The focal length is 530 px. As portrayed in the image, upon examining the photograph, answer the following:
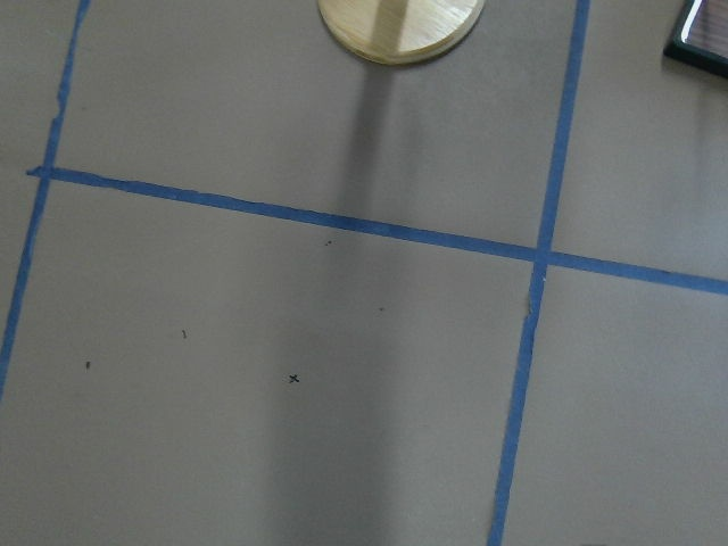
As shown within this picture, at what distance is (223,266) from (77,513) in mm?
222

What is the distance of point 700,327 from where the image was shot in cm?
37.5

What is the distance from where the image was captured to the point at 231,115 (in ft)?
1.37

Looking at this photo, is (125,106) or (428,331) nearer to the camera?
(428,331)

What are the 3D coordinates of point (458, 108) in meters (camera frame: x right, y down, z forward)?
(0.071, -0.124, 0.402)

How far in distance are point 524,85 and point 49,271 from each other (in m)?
0.40

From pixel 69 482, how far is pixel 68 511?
0.071ft

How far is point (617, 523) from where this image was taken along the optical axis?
37.1cm

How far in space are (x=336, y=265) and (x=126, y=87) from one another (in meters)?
0.23

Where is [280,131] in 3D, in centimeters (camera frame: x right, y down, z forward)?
(-6.7, -11.0, 41.4)

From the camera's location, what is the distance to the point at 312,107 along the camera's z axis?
413 millimetres

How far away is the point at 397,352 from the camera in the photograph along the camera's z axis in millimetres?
393

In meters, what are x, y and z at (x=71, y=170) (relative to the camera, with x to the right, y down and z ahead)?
(-0.240, -0.083, 0.428)

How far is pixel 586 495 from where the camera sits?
0.37 metres

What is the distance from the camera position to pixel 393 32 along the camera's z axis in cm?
40.1

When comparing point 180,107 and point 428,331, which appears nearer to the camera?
point 428,331

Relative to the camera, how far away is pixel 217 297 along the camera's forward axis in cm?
40.9

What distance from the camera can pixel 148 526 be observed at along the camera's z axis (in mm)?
401

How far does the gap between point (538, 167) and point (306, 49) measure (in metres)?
0.20

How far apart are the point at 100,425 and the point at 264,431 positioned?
5.15 inches

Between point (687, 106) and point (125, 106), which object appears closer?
point (687, 106)
